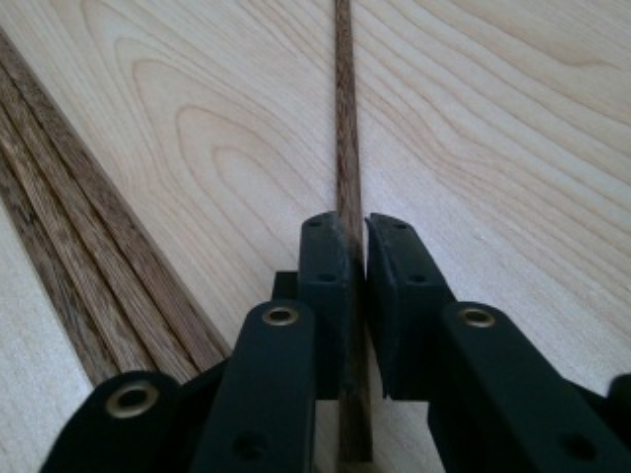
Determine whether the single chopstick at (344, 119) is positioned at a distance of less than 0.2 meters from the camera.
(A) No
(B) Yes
B
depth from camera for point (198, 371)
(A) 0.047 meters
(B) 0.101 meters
B
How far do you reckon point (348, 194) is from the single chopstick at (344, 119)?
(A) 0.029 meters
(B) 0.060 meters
A
